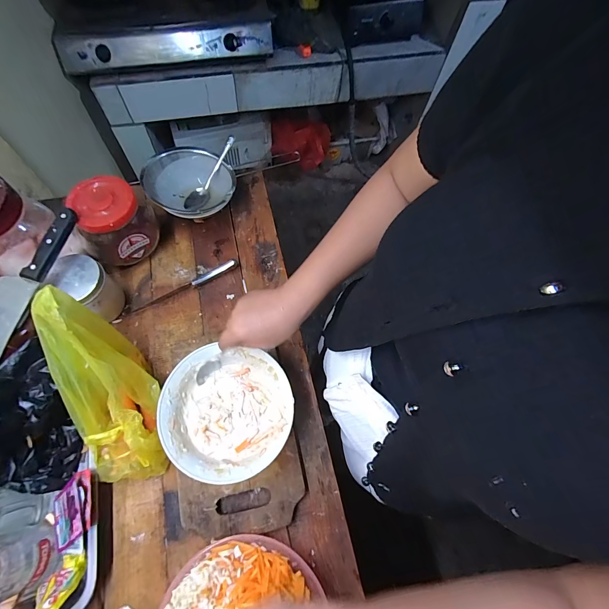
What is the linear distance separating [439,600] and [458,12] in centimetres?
171.2

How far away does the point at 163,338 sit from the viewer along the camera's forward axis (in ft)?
1.841

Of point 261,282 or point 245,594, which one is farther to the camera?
point 261,282

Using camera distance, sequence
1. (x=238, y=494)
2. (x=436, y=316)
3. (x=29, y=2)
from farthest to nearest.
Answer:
1. (x=29, y=2)
2. (x=238, y=494)
3. (x=436, y=316)

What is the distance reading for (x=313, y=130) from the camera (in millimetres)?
1453

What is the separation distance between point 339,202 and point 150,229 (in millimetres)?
1233

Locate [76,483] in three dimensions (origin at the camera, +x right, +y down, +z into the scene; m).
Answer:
(-0.313, 0.246, 0.426)

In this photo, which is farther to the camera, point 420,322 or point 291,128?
point 291,128

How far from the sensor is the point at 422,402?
0.236 m

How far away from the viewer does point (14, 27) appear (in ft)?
2.773

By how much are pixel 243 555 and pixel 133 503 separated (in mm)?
180

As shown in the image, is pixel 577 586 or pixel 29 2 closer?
pixel 577 586

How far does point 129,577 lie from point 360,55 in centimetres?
157.9

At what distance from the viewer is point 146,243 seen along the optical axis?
1.870 feet

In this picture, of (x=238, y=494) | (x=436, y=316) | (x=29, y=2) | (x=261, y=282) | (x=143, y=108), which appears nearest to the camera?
(x=436, y=316)

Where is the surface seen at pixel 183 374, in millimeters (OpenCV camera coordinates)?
(-183, 105, 475)

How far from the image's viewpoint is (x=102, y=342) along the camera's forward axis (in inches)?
16.75

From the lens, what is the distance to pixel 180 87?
1.101 m

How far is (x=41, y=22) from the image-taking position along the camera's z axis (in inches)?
34.52

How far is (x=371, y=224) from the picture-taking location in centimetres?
39.3

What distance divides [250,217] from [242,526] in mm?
540

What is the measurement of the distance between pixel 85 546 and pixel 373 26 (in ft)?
5.282

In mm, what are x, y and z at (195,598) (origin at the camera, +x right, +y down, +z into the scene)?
(-135, 364, 393)
